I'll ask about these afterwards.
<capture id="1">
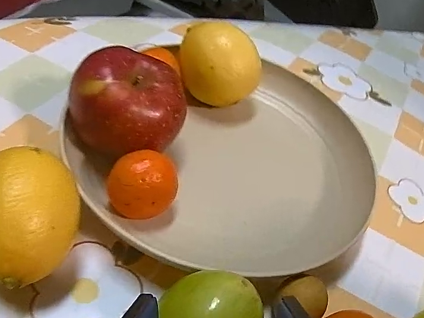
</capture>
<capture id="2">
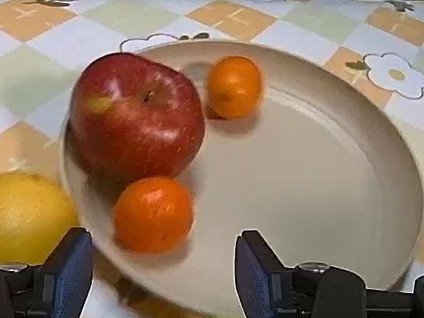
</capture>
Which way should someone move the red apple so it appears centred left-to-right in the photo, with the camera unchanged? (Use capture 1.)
Right
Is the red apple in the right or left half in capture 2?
Left
